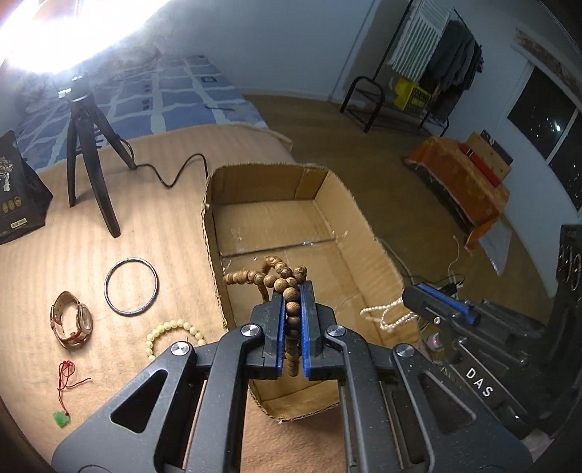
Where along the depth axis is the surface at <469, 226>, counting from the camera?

111.1 cm

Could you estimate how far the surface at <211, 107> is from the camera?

50.3 cm

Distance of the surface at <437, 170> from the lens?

118.6 cm

